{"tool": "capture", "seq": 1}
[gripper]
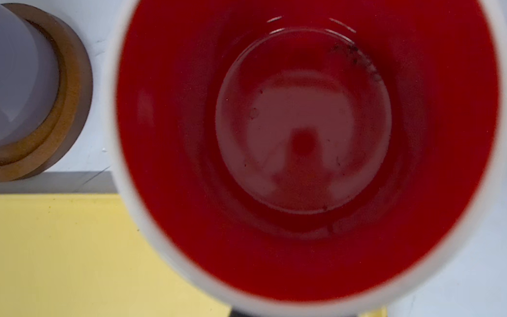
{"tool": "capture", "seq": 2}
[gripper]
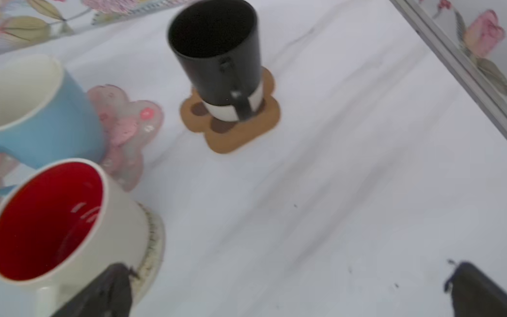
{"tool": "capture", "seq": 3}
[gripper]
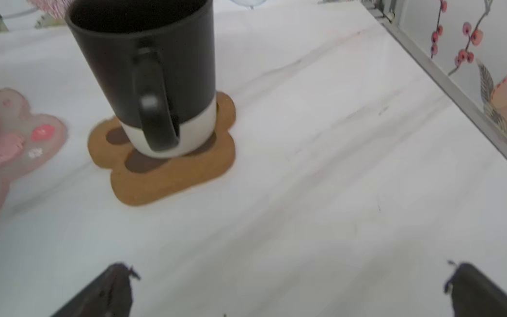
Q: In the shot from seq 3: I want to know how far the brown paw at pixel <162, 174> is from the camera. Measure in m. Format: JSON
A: {"result_m": 0.249}
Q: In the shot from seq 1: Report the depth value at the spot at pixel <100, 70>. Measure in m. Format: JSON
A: {"result_m": 0.223}
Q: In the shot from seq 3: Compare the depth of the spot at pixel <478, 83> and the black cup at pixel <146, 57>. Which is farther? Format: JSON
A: {"result": "spot at pixel <478, 83>"}
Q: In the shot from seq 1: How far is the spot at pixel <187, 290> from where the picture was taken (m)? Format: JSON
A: {"result_m": 0.211}
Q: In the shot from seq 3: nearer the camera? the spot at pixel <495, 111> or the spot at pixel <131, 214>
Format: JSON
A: {"result": "spot at pixel <131, 214>"}
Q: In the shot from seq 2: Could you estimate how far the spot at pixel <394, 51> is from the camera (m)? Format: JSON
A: {"result_m": 0.387}
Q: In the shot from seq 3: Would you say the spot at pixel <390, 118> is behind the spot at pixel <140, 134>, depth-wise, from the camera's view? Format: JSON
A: {"result": true}
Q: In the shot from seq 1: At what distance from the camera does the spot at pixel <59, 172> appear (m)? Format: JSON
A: {"result_m": 0.229}
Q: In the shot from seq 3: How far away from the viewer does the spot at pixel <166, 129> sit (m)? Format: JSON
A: {"result_m": 0.177}
